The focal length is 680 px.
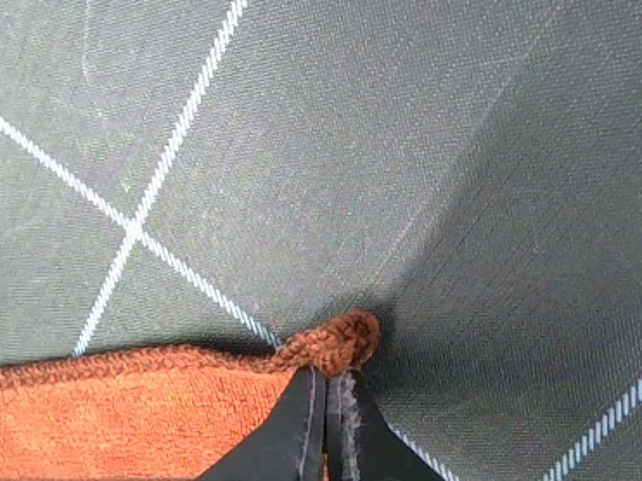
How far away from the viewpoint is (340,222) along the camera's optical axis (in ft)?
0.464

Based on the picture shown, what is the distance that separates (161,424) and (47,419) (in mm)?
38

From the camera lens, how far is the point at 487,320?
5.23 inches

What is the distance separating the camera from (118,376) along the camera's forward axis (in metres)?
0.167

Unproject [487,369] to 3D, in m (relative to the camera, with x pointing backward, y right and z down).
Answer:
(-0.135, 0.034, 0.026)

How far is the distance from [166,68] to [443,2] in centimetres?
6.1

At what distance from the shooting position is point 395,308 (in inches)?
5.52

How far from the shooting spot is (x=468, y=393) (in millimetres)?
137

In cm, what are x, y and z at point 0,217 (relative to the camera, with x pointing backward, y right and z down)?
(-17.9, -8.3, -0.6)

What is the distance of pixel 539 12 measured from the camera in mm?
119

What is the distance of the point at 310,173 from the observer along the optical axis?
14.2 cm

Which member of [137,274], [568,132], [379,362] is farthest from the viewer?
[137,274]

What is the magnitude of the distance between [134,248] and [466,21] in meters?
0.091

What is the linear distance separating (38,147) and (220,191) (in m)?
0.051

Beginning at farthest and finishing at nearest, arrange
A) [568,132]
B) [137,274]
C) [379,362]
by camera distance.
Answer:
1. [137,274]
2. [379,362]
3. [568,132]

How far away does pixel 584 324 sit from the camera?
126 millimetres

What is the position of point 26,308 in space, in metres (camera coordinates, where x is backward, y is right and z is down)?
(-0.183, -0.079, 0.019)

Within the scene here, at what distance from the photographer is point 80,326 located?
0.578 feet

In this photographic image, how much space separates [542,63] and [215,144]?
0.226 feet

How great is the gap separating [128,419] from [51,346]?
3.1 cm

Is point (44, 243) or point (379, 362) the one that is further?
point (44, 243)

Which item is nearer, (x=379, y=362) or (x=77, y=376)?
(x=379, y=362)

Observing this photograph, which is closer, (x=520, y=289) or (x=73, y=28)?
(x=520, y=289)
